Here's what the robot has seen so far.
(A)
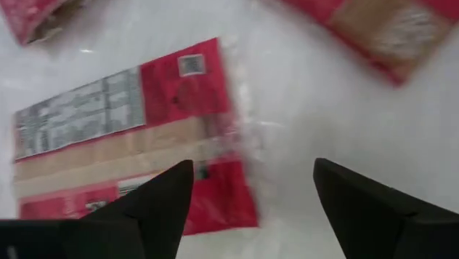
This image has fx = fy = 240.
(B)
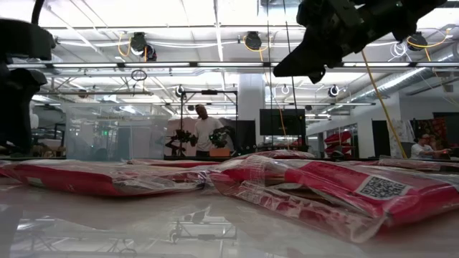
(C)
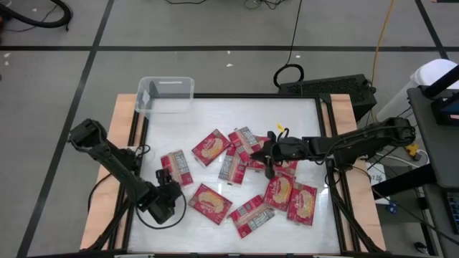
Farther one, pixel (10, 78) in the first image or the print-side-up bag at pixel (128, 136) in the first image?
Pixel (10, 78) in the first image

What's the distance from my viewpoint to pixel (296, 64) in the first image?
129 millimeters

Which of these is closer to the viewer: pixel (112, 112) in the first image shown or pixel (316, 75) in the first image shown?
Pixel (316, 75) in the first image shown

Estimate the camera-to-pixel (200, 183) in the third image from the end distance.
131 millimeters

